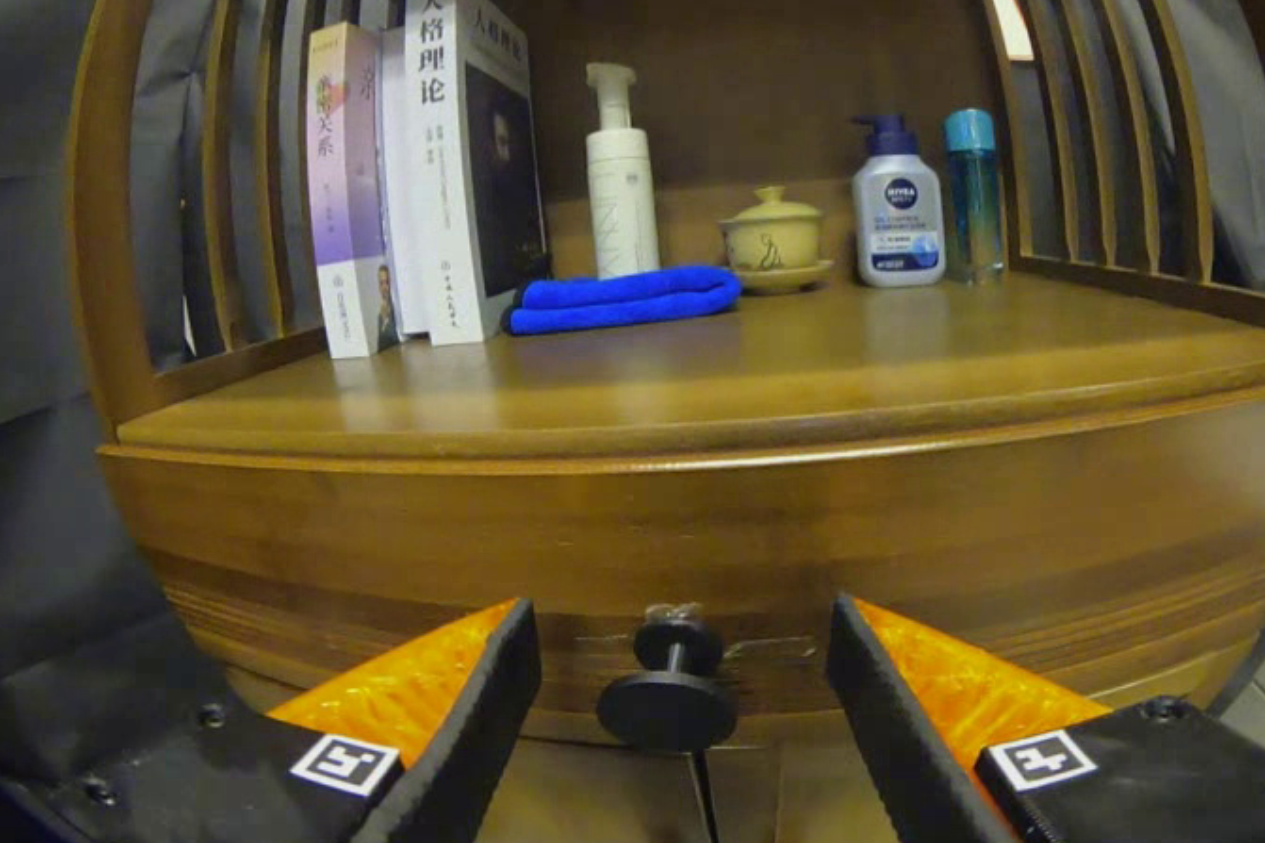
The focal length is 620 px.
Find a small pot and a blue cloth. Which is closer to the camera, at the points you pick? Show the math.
Small pot: at (775, 234), depth: about 40.6 cm
Blue cloth: at (566, 306), depth: about 34.8 cm
Comparison: 34.8 < 40.6
Closer: blue cloth
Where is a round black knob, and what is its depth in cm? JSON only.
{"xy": [666, 706], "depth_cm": 12.8}
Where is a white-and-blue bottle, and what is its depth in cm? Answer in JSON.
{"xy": [900, 215], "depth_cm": 40.1}
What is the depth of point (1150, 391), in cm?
15.6
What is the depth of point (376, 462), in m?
0.17
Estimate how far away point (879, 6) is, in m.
0.44
